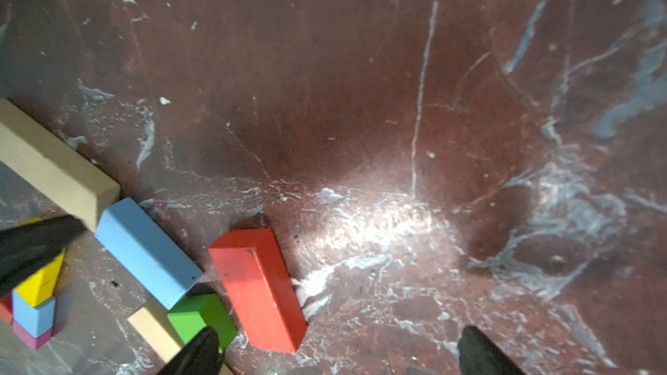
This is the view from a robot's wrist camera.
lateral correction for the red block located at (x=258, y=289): left
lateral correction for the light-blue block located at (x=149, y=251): 4 inches left
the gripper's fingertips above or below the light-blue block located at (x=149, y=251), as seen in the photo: below
